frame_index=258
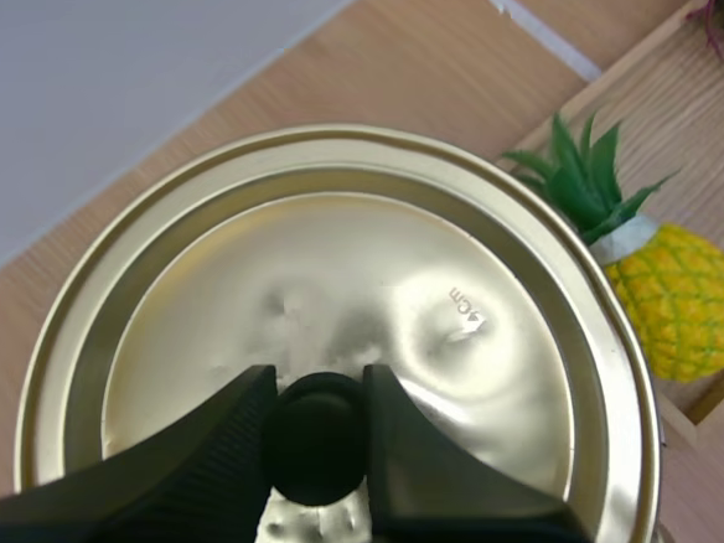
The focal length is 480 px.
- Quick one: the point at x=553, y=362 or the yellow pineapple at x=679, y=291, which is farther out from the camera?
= yellow pineapple at x=679, y=291
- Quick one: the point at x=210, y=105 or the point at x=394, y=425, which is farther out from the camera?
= point at x=210, y=105
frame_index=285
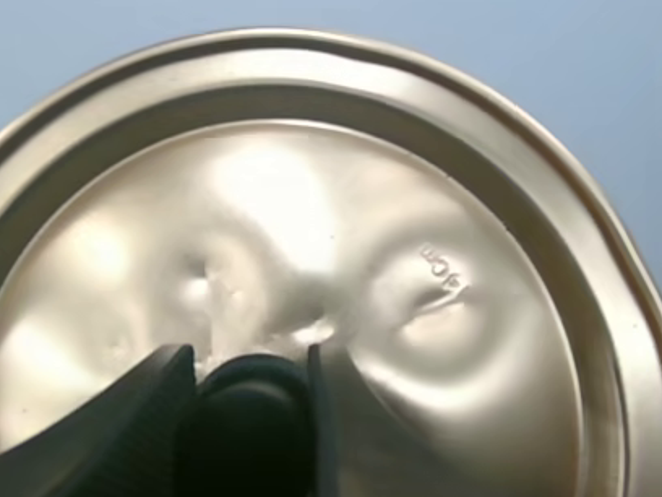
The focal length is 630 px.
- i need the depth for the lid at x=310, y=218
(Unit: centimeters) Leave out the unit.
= 14.0
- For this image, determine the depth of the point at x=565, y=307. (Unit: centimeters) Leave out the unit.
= 13.8
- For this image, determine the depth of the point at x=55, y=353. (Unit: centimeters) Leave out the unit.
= 14.2
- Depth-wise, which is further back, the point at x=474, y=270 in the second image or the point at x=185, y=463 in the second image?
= point at x=474, y=270 in the second image
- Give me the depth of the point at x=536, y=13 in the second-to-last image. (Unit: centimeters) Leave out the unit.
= 29.8
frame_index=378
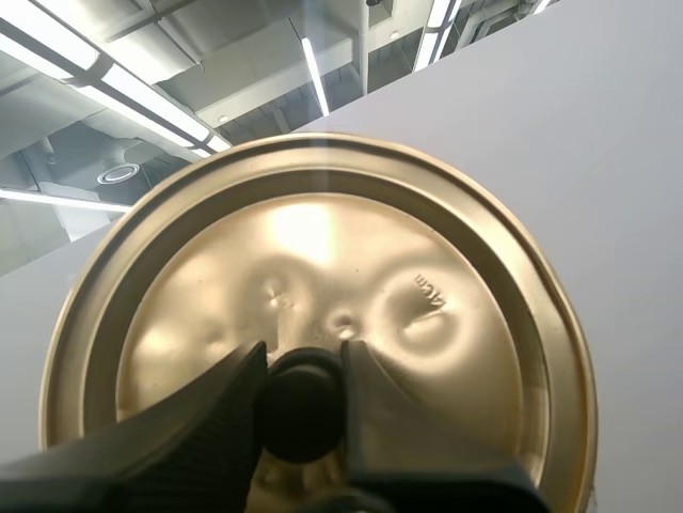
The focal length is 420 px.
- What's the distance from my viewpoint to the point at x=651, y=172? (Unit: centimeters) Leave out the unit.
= 20.7
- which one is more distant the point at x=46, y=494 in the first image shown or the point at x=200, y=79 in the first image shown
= point at x=200, y=79 in the first image shown
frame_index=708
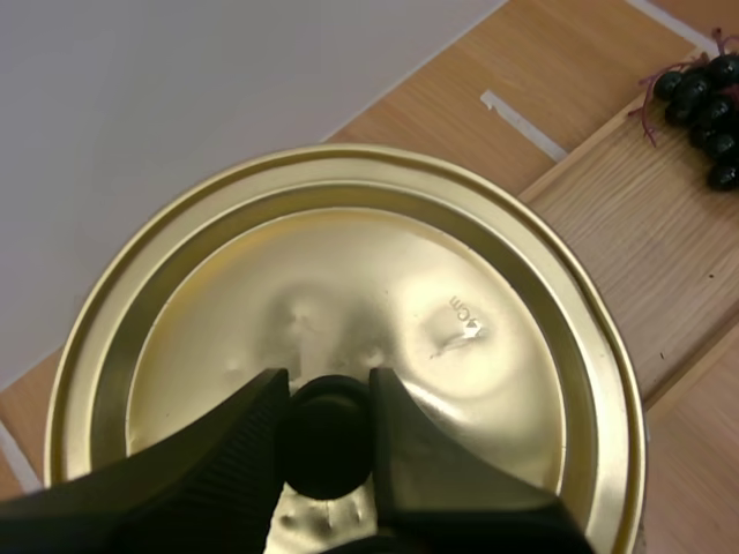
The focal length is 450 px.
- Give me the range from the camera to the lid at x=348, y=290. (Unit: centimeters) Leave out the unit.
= 14.3
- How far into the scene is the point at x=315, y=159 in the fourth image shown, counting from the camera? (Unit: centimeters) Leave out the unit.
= 14.1
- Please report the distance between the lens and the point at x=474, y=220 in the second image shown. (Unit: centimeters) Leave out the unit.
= 14.0
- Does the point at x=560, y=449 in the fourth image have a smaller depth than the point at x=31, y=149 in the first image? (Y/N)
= Y
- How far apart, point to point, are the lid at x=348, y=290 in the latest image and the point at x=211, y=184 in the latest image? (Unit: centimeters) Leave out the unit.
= 5.4
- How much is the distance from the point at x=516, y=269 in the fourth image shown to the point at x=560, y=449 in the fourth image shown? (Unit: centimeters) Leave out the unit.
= 5.5
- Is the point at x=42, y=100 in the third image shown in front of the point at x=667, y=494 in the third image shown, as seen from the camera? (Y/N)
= N
